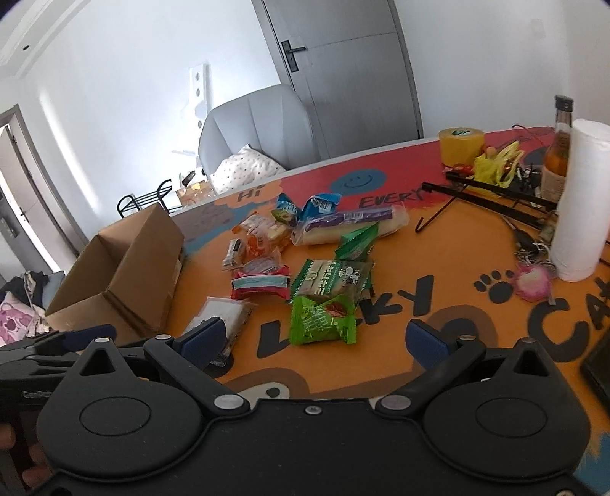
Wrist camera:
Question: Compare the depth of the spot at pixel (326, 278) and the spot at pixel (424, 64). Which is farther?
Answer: the spot at pixel (424, 64)

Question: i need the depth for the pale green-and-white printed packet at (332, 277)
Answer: 27.2 cm

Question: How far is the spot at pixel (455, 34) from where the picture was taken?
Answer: 81.4 cm

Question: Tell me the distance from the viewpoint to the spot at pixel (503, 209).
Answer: 27.7 cm

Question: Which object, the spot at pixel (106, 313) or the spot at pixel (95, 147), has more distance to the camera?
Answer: the spot at pixel (95, 147)

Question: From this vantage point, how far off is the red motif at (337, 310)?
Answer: 24.4 cm

